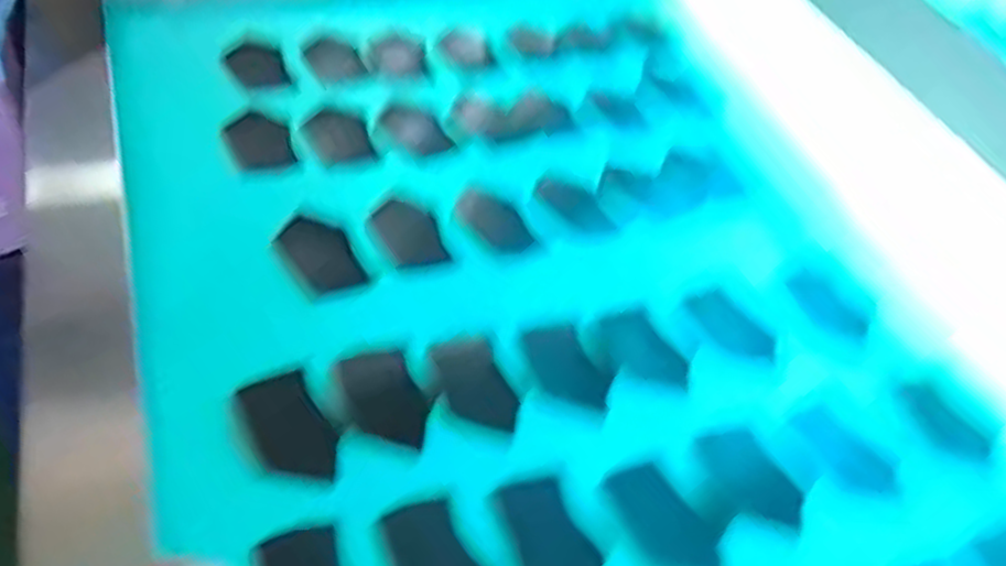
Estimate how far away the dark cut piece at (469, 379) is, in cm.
82.0
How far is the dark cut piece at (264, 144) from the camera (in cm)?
102.1
